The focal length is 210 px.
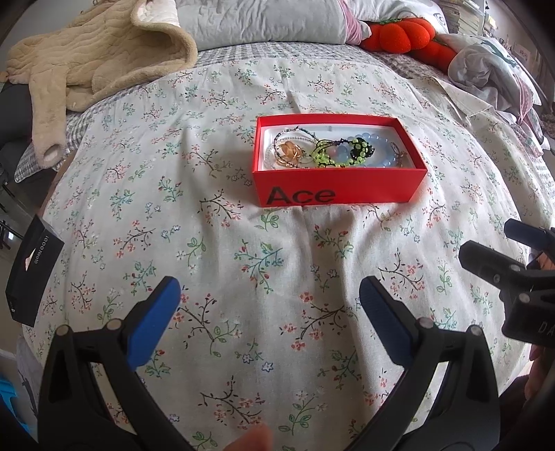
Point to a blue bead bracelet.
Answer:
[376, 147]

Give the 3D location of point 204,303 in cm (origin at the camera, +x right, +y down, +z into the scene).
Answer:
(-6.0, 7.9, 18.3)

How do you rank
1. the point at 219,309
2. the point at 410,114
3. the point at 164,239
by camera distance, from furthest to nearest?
the point at 410,114, the point at 164,239, the point at 219,309

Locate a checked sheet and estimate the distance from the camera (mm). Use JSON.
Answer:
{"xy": [242, 52], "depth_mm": 461}

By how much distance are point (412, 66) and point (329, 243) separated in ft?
2.32

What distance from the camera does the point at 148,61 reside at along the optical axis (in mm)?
459

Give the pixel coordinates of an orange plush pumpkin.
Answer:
[398,35]

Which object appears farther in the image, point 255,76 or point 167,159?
point 255,76

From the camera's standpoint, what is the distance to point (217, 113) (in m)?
0.36

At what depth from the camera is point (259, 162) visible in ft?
0.70

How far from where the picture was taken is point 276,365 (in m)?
0.15

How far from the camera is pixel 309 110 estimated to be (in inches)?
12.61

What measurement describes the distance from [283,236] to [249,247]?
3.6 cm

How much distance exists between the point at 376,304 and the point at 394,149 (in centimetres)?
19.1

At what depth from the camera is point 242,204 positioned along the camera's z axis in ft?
0.78

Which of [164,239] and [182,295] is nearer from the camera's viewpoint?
[182,295]

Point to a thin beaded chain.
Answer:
[287, 133]

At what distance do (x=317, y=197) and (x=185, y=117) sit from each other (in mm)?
306

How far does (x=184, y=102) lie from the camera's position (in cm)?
39.2

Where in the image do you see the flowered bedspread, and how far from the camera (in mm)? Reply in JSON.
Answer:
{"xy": [242, 263], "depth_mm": 202}

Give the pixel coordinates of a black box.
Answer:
(33,273)

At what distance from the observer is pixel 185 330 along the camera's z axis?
0.545 feet

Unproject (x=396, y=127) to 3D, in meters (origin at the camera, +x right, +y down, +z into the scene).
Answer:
(0.161, -0.115, 0.216)
